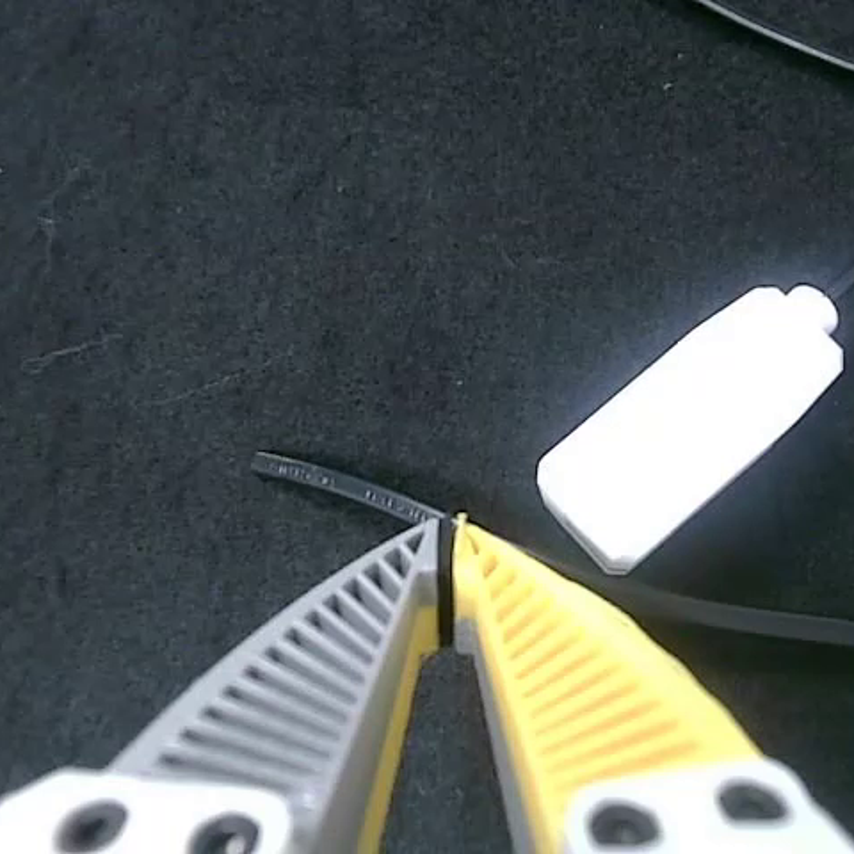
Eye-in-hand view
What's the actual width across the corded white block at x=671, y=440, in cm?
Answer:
2.1 cm
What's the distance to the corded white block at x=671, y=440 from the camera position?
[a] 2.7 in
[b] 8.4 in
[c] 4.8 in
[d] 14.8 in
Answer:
c
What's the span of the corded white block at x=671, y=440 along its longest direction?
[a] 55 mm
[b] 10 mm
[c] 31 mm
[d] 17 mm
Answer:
a
